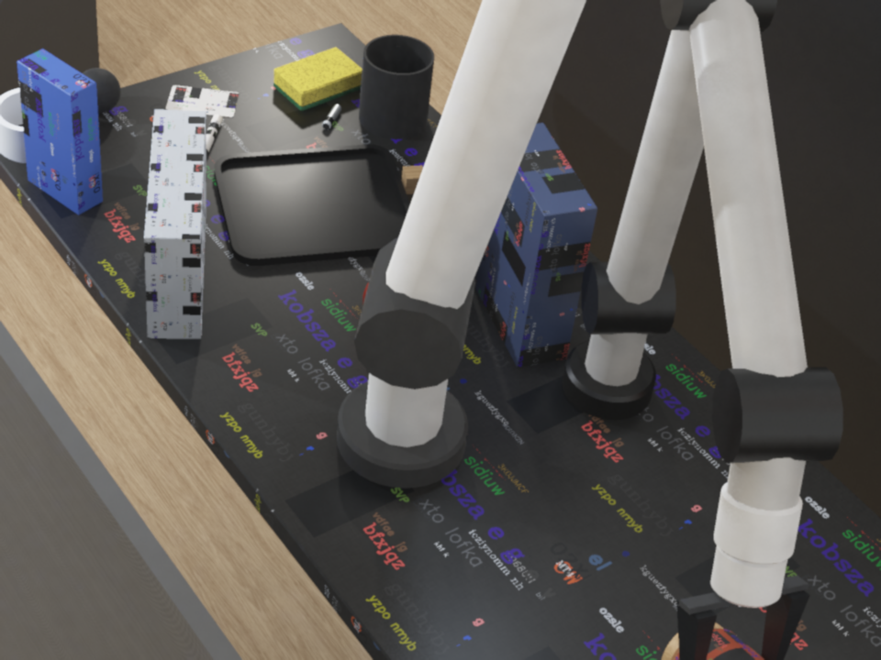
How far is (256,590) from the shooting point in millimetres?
2720

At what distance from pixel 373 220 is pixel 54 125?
384 mm

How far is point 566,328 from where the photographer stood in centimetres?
180.8

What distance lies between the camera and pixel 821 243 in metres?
2.128

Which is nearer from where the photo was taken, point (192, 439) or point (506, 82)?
point (506, 82)

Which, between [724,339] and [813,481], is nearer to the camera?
[813,481]

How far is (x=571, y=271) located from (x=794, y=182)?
51.4 centimetres

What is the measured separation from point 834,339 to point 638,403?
50.7cm

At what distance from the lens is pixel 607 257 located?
2531mm

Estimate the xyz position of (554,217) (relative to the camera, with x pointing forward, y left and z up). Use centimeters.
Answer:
(168.4, -11.6, 11.4)

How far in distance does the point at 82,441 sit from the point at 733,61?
0.671 meters

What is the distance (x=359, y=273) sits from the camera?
1914 mm

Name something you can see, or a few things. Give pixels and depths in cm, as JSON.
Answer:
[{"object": "battery", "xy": [331, 116], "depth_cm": 211.3}, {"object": "sponge", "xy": [317, 79], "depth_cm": 213.8}]

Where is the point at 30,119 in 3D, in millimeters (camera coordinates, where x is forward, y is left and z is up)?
(1906, 470, 241)

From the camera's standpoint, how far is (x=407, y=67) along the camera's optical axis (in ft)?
6.998

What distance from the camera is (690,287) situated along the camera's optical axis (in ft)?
7.827

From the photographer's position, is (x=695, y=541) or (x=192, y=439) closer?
(x=695, y=541)

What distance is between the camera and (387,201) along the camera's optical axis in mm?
2011
